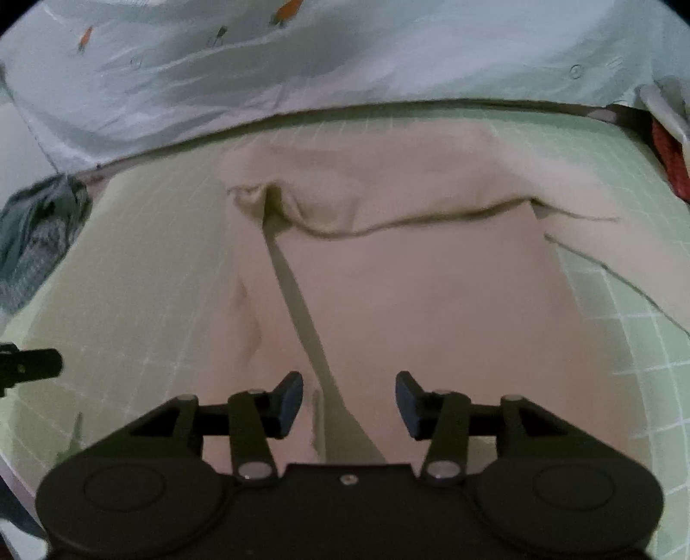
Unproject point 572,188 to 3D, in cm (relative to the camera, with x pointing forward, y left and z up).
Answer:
(27.2, -24.4, 12.2)

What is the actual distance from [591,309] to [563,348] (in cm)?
4.7

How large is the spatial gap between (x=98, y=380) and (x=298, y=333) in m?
0.197

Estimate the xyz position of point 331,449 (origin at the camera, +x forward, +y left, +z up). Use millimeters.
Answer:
(158, 9, -80)

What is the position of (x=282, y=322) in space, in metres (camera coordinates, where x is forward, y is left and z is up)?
(0.214, 0.045, -0.015)

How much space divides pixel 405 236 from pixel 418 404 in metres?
0.180

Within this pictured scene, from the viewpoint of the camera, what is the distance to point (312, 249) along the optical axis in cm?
25.8

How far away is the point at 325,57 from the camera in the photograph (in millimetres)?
391

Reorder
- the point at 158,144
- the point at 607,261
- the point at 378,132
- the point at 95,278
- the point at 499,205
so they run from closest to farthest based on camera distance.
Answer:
the point at 607,261 < the point at 499,205 < the point at 95,278 < the point at 378,132 < the point at 158,144

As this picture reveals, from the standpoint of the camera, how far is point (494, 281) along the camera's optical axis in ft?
0.687

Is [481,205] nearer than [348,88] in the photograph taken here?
Yes

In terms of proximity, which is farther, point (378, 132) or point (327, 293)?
point (378, 132)

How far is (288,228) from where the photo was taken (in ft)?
0.919

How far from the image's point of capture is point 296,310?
0.725 ft

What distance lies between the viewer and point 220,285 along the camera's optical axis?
10.07 inches

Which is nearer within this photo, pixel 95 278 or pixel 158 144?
pixel 95 278

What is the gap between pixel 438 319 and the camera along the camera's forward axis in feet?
0.651

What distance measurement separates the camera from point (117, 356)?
0.750 ft

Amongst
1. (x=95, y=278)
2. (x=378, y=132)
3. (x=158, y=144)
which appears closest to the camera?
(x=95, y=278)

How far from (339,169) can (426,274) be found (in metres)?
0.179

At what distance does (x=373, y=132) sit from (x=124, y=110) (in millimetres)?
536

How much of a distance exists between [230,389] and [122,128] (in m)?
0.675

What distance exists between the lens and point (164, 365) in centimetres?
21.3
